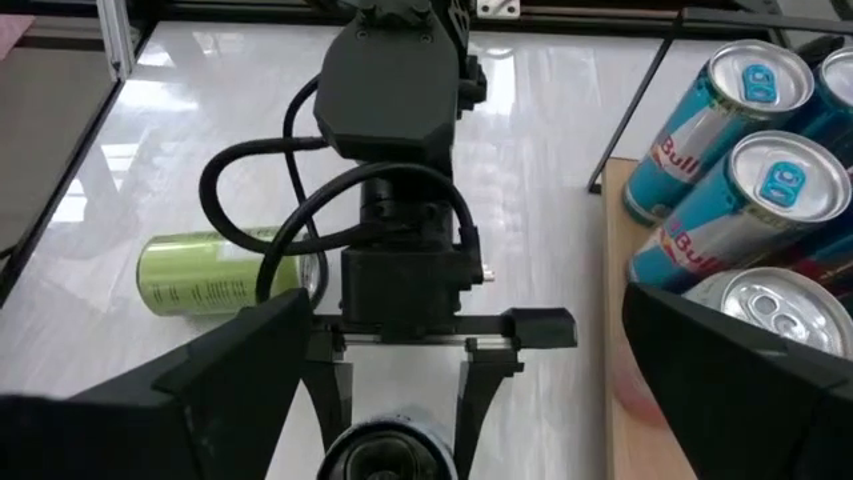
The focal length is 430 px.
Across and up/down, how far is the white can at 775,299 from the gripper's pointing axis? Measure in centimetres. 14.4 right / 3.5 down
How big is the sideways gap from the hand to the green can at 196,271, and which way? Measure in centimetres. 17.6 left
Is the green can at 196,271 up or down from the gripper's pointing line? down
